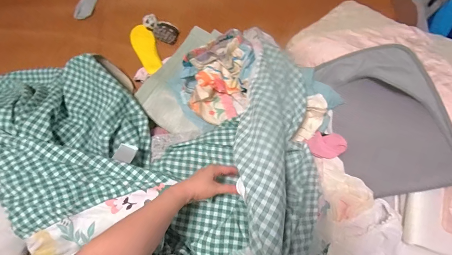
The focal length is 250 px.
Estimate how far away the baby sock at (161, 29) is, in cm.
91.0
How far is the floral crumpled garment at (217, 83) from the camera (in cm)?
74.7
